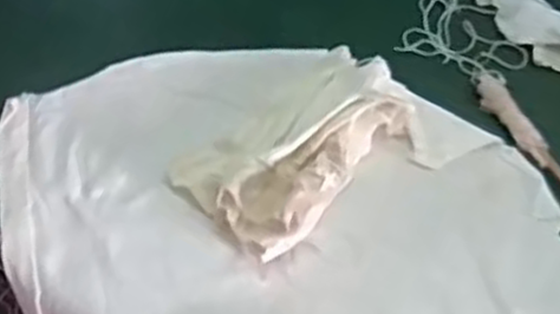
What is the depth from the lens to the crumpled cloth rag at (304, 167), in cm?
55.1
